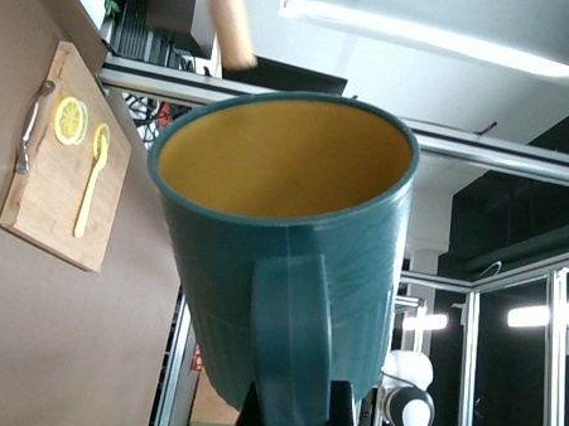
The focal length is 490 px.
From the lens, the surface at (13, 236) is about 60 cm away.
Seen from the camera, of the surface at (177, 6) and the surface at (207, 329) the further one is the surface at (177, 6).
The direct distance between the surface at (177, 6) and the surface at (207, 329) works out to 73 cm.
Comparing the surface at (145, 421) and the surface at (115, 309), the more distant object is the surface at (145, 421).
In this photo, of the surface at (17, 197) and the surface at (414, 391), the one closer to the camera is the surface at (17, 197).
